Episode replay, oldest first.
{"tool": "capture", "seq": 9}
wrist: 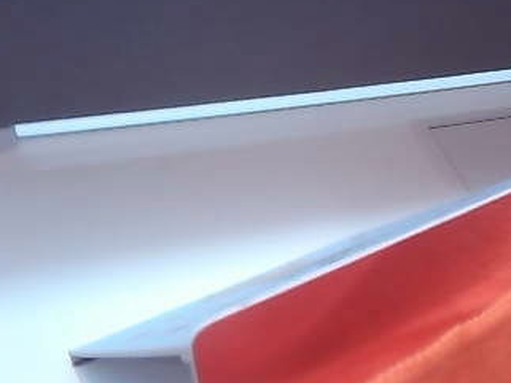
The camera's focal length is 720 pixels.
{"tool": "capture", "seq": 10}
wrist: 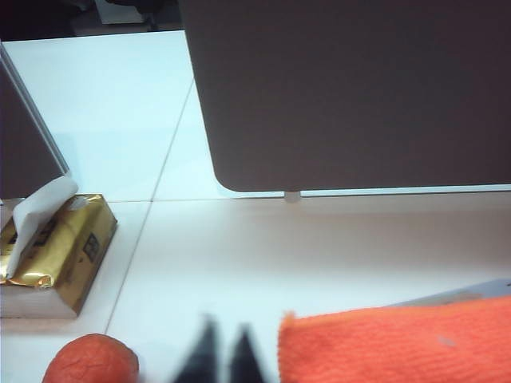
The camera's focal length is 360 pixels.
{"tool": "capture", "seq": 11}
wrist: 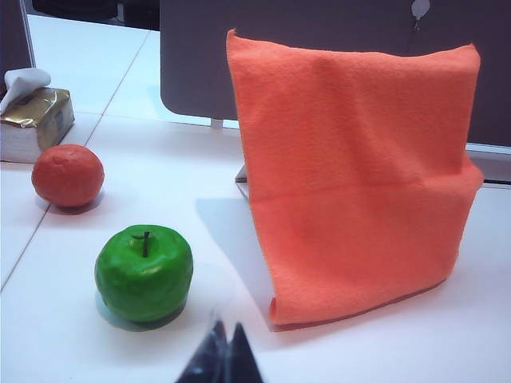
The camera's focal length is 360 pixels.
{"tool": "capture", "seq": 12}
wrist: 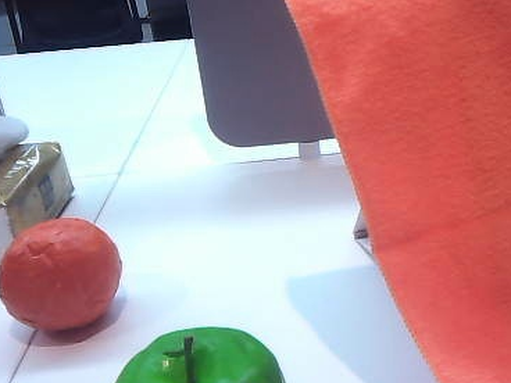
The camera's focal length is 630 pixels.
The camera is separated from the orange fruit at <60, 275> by 40.3 centimetres.
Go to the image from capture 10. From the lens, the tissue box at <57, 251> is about 38.2 centimetres away.
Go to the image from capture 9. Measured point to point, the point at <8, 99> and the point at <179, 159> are 11.7 centimetres apart.
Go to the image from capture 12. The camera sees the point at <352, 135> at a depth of 28.2 centimetres.
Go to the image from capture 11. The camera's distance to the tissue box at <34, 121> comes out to 47.1 centimetres.
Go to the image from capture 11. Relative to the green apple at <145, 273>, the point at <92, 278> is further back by 6.7 centimetres.
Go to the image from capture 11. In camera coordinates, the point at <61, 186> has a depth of 39.4 centimetres.
